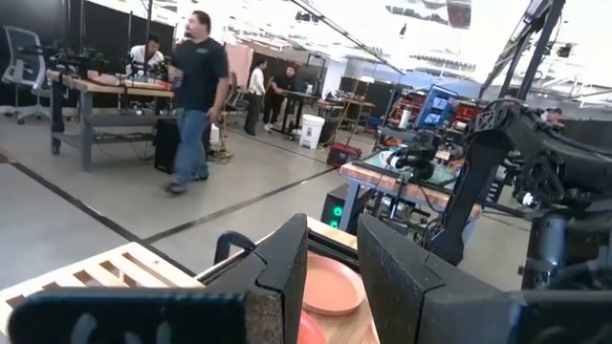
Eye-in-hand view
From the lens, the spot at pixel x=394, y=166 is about 1.85m away.
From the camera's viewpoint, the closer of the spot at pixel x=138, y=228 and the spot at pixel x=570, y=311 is the spot at pixel x=570, y=311.
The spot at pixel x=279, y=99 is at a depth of 6.03m.
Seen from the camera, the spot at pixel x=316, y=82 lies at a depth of 5.78m.
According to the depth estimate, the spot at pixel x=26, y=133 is 3.73m from the camera.
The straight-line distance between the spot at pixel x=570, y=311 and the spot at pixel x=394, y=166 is 1.88m.
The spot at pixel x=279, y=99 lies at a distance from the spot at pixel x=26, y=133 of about 3.80m.
